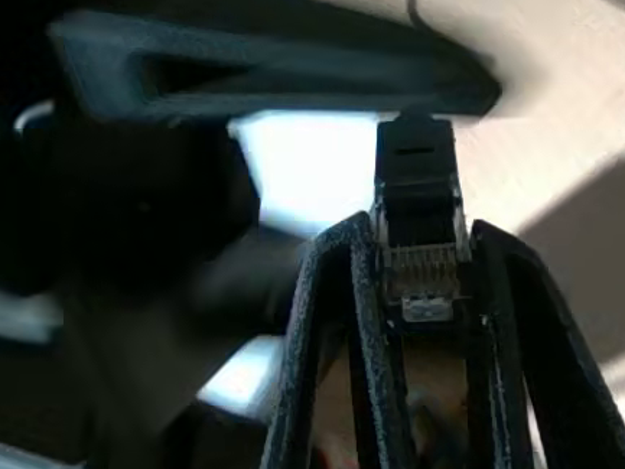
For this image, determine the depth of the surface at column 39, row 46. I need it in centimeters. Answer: 17.6
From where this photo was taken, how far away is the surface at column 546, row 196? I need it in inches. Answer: 22.6
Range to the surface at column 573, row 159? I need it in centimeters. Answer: 56.1
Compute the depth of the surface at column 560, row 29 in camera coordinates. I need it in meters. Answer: 0.603
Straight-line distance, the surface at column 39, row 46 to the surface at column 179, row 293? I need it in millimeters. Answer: 59
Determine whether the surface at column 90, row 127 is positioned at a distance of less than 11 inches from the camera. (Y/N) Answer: Y
